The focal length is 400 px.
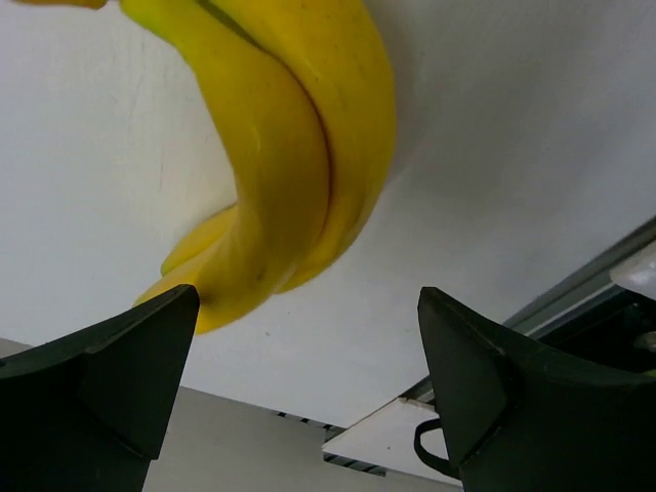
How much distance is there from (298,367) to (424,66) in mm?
265

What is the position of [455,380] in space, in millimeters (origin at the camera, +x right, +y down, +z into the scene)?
(36, 35, 108)

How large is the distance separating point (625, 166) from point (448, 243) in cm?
8.2

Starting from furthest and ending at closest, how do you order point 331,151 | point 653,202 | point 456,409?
point 653,202 → point 331,151 → point 456,409

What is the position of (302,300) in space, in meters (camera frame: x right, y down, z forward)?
(-0.011, 0.034, 0.267)

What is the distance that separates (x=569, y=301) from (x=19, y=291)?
1.245 feet

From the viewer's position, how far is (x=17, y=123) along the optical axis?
7.31 inches

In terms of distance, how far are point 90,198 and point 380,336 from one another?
0.205 meters

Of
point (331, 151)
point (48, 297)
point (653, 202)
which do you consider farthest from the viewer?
point (48, 297)

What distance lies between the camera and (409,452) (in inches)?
18.00

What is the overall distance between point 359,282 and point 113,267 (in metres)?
0.162

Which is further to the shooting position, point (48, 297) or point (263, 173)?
point (48, 297)

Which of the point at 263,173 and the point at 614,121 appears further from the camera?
the point at 614,121

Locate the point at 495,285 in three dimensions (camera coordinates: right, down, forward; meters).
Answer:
(0.102, 0.021, 0.232)

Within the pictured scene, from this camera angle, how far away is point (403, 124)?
164mm

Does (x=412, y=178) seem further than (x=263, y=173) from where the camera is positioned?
Yes

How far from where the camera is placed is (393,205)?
0.197 metres

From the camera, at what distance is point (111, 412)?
0.301 feet

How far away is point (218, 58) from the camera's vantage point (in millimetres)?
110

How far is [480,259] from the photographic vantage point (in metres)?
0.218

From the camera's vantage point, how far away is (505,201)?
0.187 metres

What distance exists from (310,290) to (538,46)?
0.573ft

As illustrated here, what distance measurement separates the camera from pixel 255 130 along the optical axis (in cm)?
11.4
